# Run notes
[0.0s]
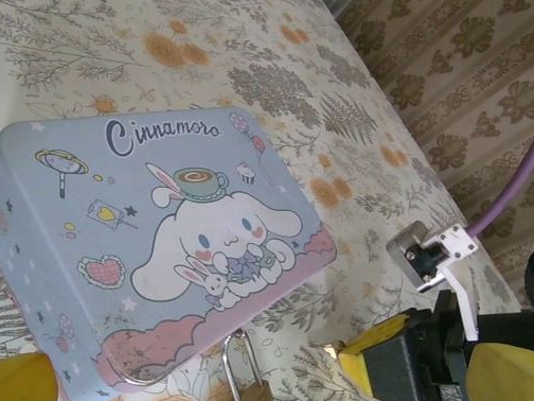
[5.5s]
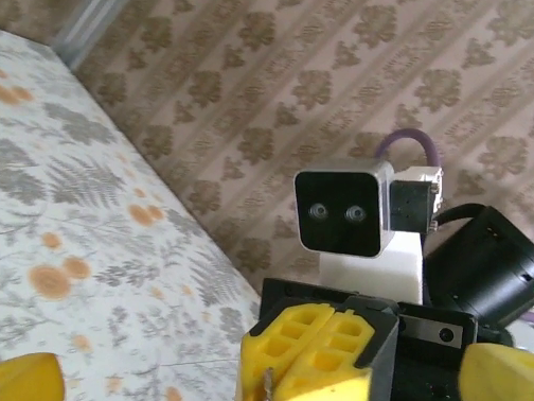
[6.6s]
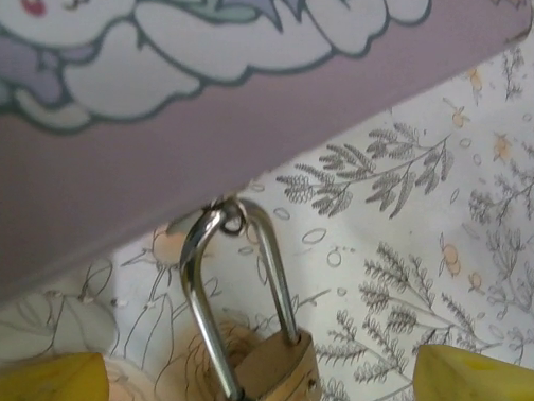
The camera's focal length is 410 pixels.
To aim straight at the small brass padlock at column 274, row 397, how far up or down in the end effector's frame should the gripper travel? down 12 mm
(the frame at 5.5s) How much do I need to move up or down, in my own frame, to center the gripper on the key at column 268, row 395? down 34 mm
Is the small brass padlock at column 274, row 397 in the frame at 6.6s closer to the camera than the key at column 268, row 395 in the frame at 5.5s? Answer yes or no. yes
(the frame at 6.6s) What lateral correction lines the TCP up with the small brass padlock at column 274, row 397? right 4 mm
